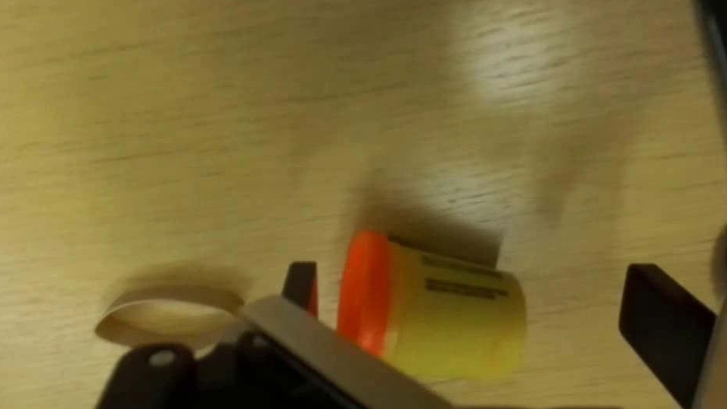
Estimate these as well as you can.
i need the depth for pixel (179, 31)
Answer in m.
0.184 meters
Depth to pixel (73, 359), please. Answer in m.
0.235 meters
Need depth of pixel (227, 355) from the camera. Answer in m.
0.113 meters
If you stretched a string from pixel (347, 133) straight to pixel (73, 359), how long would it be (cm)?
14.9 centimeters
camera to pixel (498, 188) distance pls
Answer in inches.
7.8 inches
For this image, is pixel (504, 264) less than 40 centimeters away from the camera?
Yes
